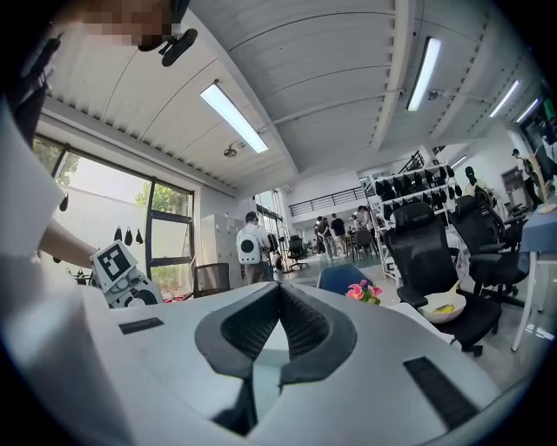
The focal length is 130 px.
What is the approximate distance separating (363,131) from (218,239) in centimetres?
356.8

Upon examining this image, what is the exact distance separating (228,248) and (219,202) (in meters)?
1.344

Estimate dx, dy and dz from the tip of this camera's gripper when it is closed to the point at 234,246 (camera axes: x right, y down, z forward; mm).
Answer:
(-943, 499, 2535)

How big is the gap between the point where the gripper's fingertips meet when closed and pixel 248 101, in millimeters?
2108

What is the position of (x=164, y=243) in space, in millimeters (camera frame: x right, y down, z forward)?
(-2261, 464, 2060)

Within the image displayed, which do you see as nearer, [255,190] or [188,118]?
[188,118]

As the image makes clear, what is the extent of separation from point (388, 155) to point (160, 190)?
510.7 centimetres

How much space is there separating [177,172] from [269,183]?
7.022 feet

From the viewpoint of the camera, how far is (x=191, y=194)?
2.710 metres

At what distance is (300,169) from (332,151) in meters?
0.862

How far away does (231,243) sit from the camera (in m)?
2.589

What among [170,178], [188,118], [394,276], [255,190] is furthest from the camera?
[255,190]

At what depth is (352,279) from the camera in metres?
0.881

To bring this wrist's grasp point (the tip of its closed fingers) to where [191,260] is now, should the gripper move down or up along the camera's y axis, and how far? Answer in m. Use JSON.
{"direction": "down", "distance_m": 0.809}

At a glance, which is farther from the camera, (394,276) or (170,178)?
(170,178)

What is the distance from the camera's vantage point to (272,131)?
1.771 metres

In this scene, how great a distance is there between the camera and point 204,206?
265.6 centimetres

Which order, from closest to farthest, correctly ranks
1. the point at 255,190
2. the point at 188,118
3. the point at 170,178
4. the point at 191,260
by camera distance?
the point at 188,118 < the point at 170,178 < the point at 191,260 < the point at 255,190

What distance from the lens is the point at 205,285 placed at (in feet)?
4.809

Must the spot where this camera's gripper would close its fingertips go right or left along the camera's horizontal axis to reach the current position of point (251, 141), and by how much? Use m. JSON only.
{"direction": "left", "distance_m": 0.406}

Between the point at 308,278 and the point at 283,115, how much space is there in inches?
132.03

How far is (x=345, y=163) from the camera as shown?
9.158 feet

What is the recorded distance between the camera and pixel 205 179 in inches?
107.74

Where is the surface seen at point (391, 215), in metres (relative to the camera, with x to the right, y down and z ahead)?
(1.867, -0.069, 1.823)

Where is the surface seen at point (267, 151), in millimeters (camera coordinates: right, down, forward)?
(-250, -1392, 2486)

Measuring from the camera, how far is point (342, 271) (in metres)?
0.974

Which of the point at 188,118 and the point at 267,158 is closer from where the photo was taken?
the point at 188,118
